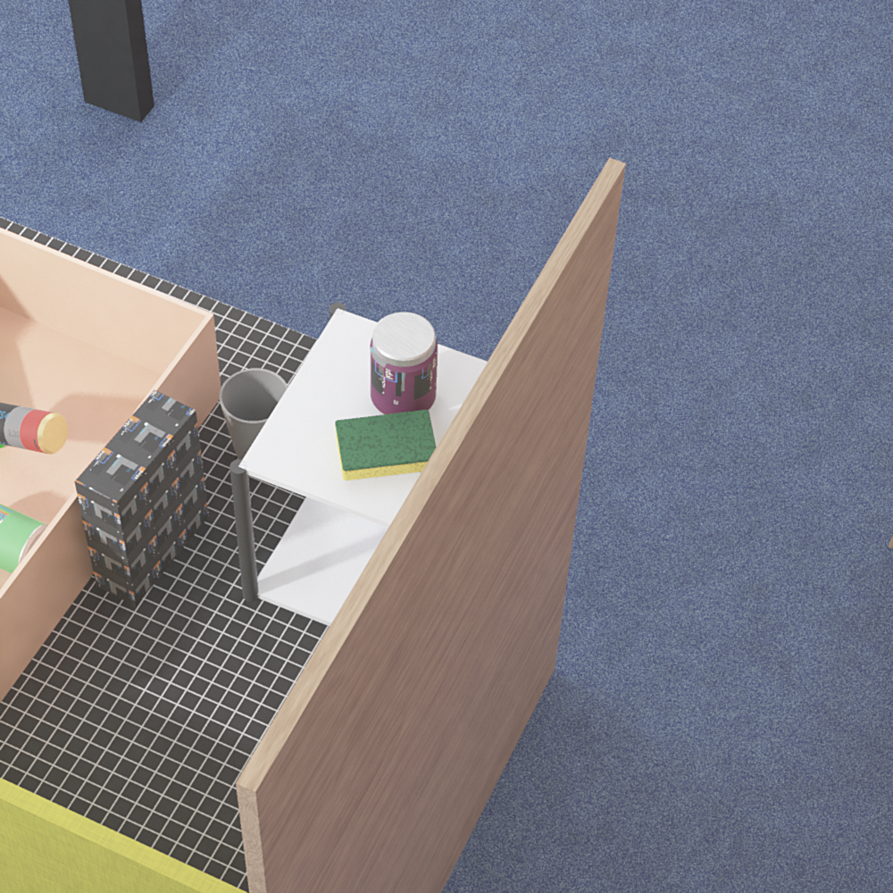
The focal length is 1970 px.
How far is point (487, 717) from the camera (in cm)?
272.7
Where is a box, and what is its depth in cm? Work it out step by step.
Location: (143, 497)
Opposite edges: (91, 561), (197, 429)
Size in the image = √((197 − 91)² + (561 − 429)²) = 169 px
Actual size ≈ 21.2 cm
Distance = focal length × actual size ÷ size in the image = 1970 × 21.2 ÷ 169 = 247.1 cm
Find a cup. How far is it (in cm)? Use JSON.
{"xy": [249, 404], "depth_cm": 260.4}
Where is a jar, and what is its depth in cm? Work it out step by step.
Location: (403, 363)
Opposite edges: (403, 312), (403, 412)
Size in the image = 412 − 312 = 100 px
Actual size ≈ 11.6 cm
Distance = focal length × actual size ÷ size in the image = 1970 × 11.6 ÷ 100 = 228.5 cm
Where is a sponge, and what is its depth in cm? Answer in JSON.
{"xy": [384, 444], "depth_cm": 226.0}
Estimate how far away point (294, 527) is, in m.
2.54
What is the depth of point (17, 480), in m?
2.58
